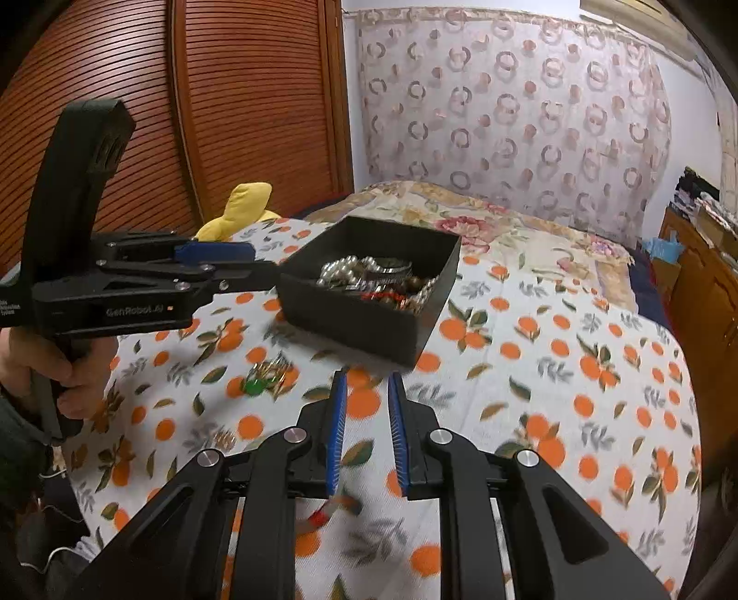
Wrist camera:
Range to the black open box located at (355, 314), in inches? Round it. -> 8 inches
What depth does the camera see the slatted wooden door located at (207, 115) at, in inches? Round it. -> 24 inches
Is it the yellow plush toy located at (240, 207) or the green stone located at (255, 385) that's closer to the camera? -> the green stone
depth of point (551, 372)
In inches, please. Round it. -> 8 inches
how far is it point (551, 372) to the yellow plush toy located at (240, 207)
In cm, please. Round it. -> 65 centimeters
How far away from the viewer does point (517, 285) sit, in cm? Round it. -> 28 centimeters
